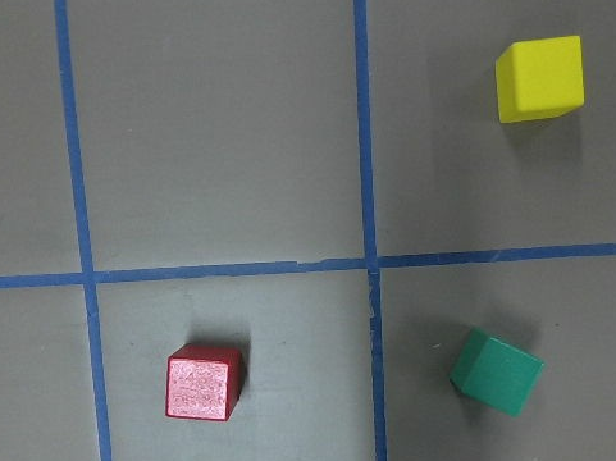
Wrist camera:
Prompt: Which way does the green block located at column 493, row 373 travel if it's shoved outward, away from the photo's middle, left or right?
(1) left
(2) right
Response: 2

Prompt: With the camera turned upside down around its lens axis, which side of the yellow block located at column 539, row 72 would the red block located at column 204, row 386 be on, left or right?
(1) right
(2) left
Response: 1

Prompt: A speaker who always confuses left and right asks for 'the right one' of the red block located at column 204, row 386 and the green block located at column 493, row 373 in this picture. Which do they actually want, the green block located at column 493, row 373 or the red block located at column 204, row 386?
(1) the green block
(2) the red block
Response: 2

